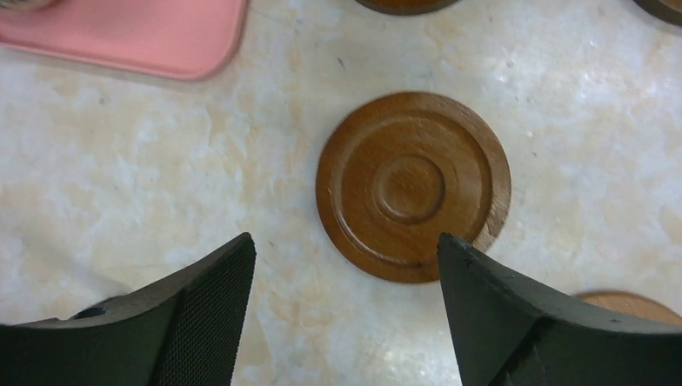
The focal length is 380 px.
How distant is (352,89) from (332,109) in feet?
0.055

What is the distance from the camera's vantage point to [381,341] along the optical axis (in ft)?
0.739

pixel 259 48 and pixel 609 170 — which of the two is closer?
pixel 609 170

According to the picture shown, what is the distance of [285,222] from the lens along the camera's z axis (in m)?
0.240

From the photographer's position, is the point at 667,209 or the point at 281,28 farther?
the point at 281,28

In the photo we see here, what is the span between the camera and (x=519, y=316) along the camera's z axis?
0.258 ft

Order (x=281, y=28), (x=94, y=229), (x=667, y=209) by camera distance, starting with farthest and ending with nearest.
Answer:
(x=94, y=229) → (x=281, y=28) → (x=667, y=209)

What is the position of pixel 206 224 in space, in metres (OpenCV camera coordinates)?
(-0.090, 0.021, 0.252)

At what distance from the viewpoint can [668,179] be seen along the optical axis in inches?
7.58

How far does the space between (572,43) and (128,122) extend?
287 millimetres

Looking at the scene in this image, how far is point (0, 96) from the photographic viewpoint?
292 mm

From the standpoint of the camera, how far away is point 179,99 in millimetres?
257

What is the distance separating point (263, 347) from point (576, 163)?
0.711ft

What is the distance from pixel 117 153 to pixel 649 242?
13.19 inches

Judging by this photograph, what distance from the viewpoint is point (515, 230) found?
0.209 metres

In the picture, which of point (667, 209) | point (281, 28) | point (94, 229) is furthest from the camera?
point (94, 229)

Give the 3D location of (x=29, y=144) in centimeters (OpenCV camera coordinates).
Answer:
(-23.7, -3.7, 28.6)

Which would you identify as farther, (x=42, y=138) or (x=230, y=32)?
(x=42, y=138)

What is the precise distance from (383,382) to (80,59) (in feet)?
0.986

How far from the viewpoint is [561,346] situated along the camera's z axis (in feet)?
0.208

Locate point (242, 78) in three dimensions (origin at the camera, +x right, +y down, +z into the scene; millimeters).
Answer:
(-65, -75, 247)

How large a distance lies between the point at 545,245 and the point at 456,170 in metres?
0.064

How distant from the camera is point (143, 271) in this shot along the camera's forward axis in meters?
0.262
